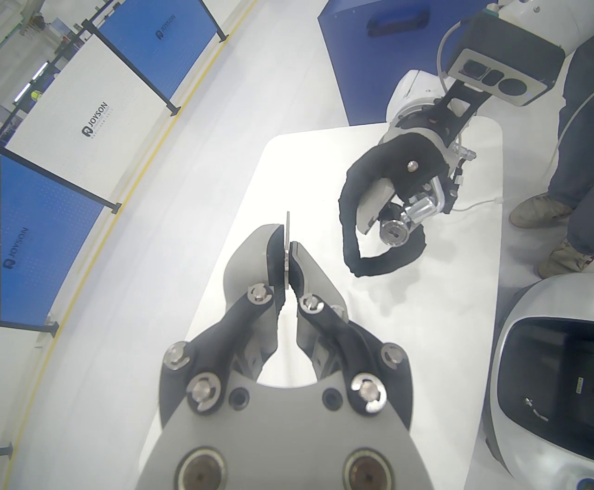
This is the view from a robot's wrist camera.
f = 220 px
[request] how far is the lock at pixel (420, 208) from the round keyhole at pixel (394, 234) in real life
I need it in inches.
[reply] Around 1.0 in.
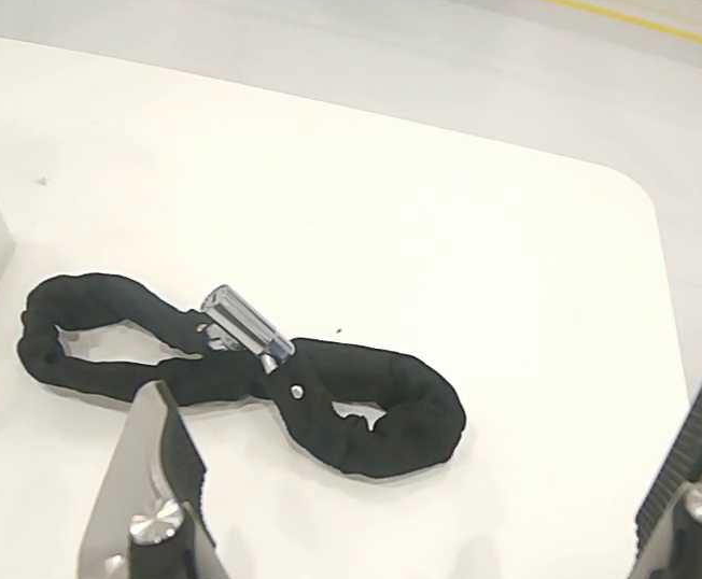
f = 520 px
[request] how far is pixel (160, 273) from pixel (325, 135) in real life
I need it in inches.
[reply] Around 7.8 in.
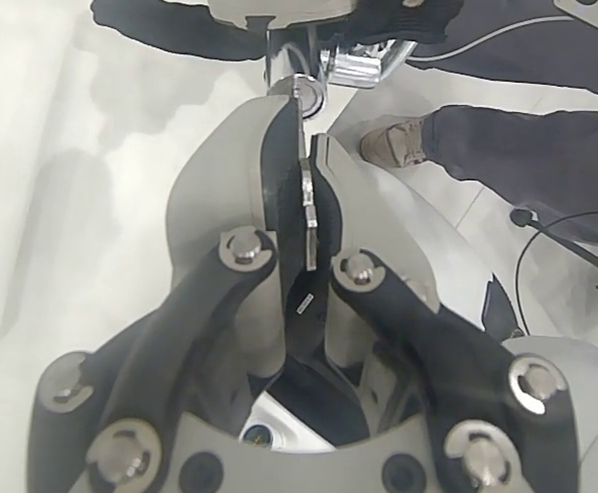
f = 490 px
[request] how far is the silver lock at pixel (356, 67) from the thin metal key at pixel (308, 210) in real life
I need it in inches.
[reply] Around 2.6 in.
